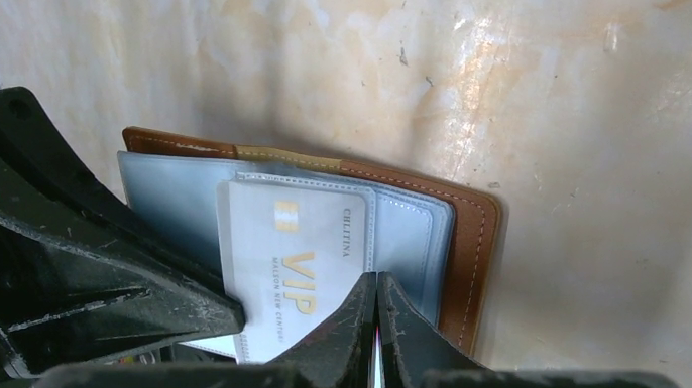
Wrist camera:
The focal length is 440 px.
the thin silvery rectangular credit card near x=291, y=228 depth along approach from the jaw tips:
0.018 m
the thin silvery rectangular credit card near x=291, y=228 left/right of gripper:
left
